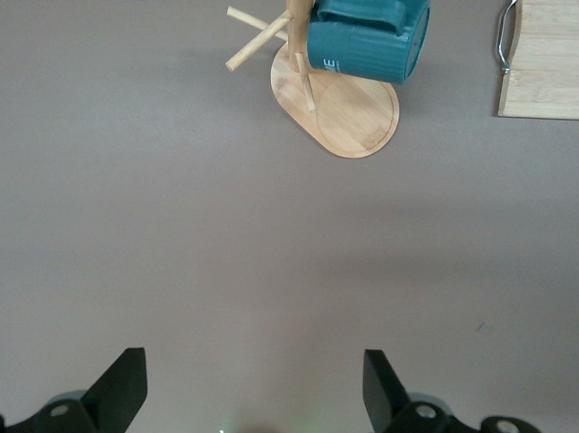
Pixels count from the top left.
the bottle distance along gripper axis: Bottle not visible
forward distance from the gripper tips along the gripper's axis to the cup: 183 millimetres
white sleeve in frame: No
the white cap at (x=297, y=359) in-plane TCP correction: Not in frame
